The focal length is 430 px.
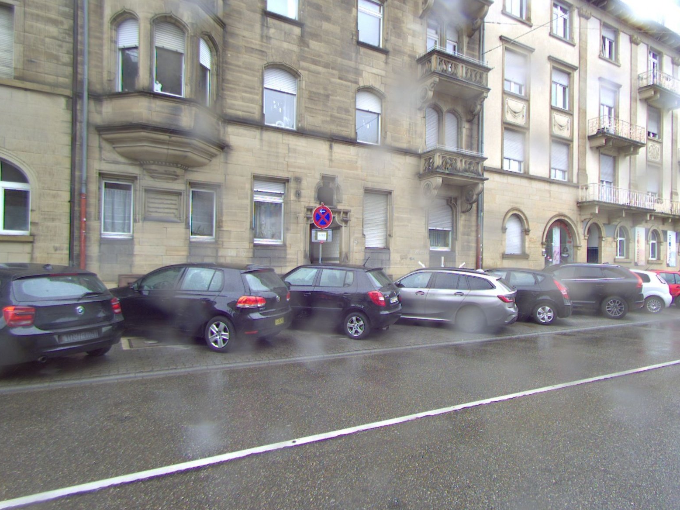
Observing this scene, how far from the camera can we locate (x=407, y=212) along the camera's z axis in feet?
55.5

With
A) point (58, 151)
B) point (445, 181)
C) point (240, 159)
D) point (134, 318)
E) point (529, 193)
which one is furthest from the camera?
point (529, 193)

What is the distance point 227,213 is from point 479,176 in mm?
10141

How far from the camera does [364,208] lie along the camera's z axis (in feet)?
53.4

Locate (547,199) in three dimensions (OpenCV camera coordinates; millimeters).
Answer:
(10402, -2677, 21133)

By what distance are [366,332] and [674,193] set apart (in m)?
29.1

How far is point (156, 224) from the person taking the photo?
41.4ft

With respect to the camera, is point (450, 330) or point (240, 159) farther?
point (240, 159)

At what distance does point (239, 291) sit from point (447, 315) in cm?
525

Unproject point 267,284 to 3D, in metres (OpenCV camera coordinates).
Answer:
(-1.33, 0.53, 8.07)

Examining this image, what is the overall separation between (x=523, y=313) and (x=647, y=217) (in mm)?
19175

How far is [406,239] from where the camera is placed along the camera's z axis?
1691cm

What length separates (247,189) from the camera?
13904 mm

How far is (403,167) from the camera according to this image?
16.8 meters

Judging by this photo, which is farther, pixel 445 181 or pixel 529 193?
pixel 529 193

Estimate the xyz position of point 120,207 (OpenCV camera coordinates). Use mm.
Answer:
(-6207, -1285, 12470)

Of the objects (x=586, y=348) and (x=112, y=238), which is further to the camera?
(x=112, y=238)

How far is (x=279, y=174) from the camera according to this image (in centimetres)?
1443

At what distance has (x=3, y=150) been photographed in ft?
35.9

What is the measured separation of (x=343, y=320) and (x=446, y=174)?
9.56 meters

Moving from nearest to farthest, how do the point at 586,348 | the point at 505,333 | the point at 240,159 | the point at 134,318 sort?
the point at 134,318 < the point at 586,348 < the point at 505,333 < the point at 240,159

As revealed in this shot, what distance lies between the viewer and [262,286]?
7726 millimetres

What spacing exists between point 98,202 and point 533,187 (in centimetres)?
1824
